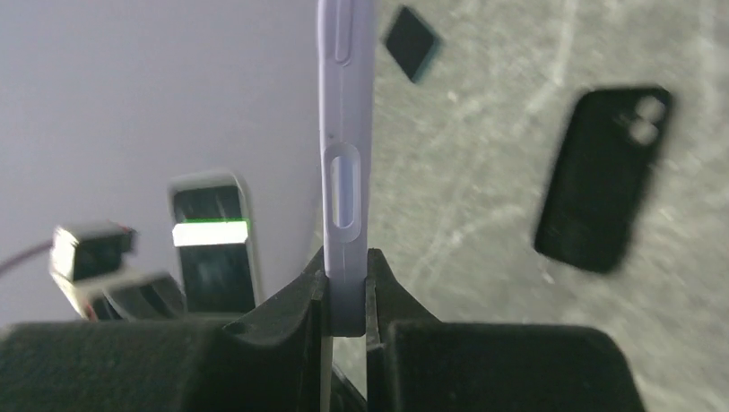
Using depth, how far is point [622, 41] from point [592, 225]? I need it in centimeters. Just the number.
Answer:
15.8
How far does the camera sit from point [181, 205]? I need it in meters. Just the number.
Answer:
0.257
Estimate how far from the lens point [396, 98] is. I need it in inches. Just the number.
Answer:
23.9
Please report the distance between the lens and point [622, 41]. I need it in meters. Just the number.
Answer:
0.324
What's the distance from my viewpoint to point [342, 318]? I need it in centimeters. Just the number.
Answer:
11.2
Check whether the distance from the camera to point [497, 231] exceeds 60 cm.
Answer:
No.
